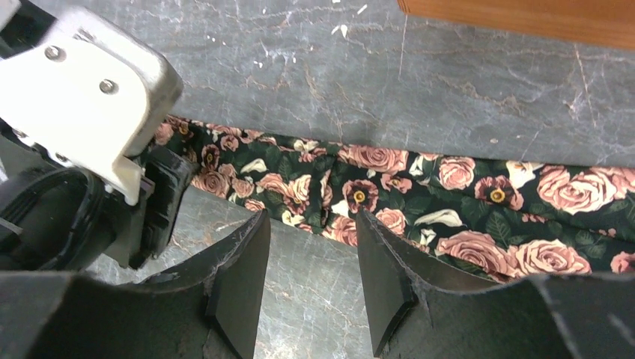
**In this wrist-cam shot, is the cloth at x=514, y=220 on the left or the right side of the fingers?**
right

